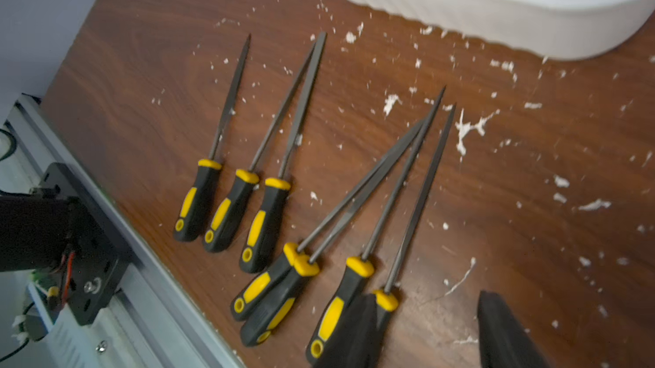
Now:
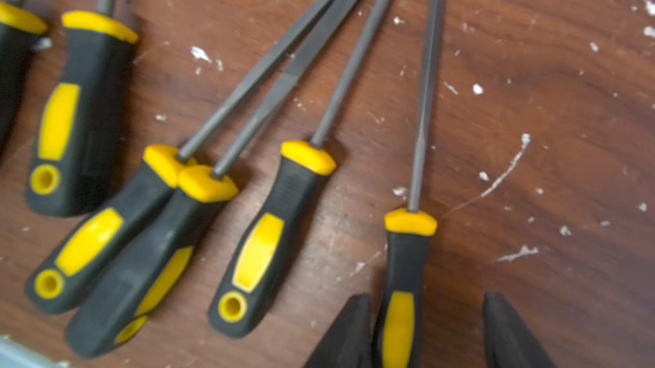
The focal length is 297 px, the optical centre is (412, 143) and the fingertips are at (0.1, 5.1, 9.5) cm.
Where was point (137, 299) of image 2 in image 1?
[268, 320]
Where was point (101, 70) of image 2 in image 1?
[275, 204]
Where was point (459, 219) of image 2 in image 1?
[431, 309]
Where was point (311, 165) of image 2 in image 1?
[359, 272]
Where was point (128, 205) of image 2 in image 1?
[273, 272]
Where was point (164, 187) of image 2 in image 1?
[288, 265]
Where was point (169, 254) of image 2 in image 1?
[284, 300]
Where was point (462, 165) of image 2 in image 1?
[435, 273]
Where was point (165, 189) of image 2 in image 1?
[288, 266]
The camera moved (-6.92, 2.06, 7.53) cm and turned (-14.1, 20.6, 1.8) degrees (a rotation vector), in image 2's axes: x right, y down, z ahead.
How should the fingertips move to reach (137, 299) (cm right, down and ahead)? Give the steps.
In image 1: (268, 320)
Lens distortion: small, but non-square pixels can throw off triangulation
Depth: about 8.9 cm
Right of the camera: about -8.3 cm
Down from the camera: about 4.4 cm
From the fingertips = (right, down, depth) - fingertips = (-8.3, 4.4, 8.9) - (0.1, 5.1, 9.5) = (-8.4, -0.7, -0.6) cm
Between the fingers? no
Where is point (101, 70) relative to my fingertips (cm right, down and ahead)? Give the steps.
In image 1: (275, 204)
Lens distortion: small, but non-square pixels can throw off triangulation
Depth: about 9.9 cm
Right of the camera = (x - centre x) * depth / focal length = (101 - 412) * 9.9 / 297 = -10.4 cm
Down from the camera = (y - centre y) * depth / focal length = (70 - 143) * 9.9 / 297 = -2.4 cm
From the fingertips = (right, down, depth) - fingertips = (-10.4, -2.4, 9.9) - (0.1, 5.1, 9.5) = (-10.5, -7.5, 0.4) cm
Between the fingers? no
